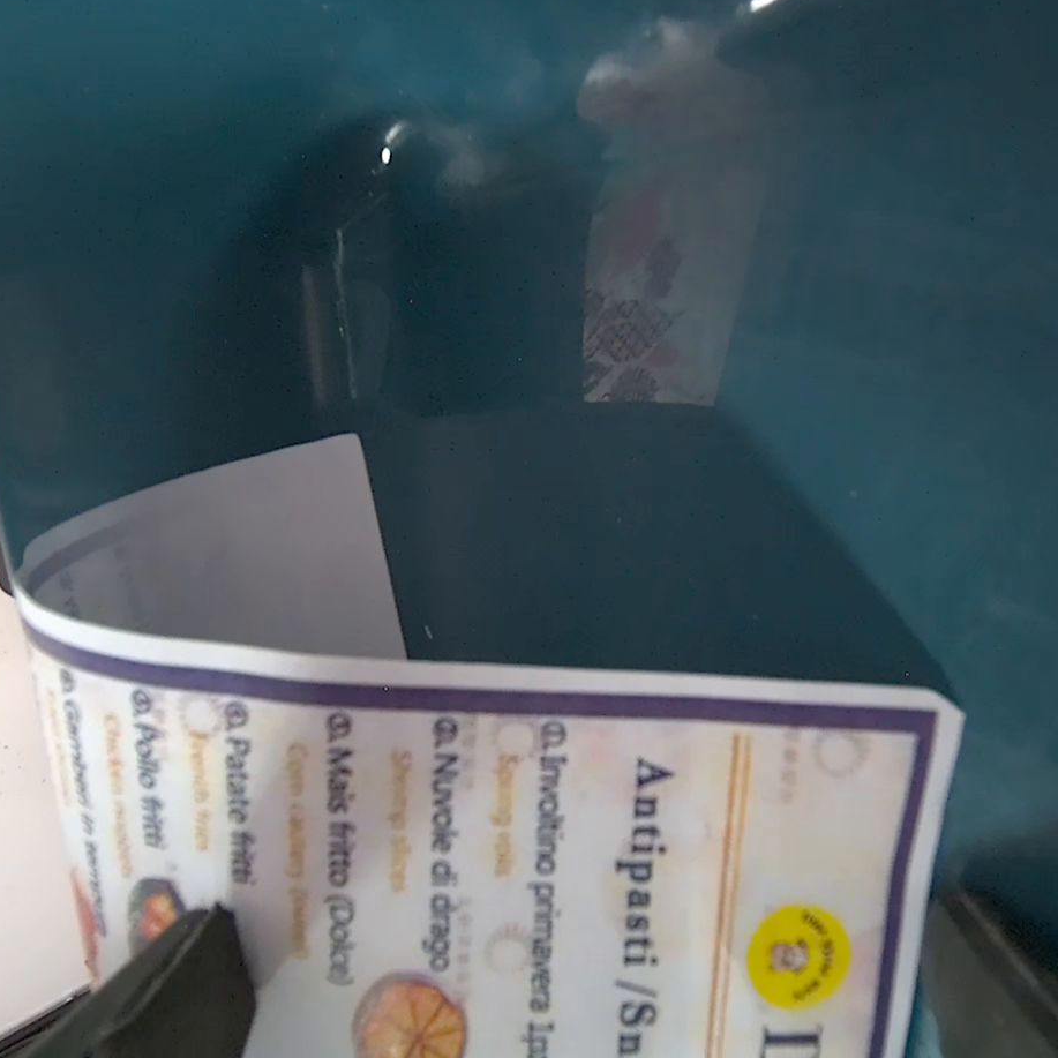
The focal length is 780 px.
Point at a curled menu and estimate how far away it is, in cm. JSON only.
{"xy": [572, 890], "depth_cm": 9.5}
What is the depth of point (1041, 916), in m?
0.086
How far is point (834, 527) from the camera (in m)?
0.095
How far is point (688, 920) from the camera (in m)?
0.096
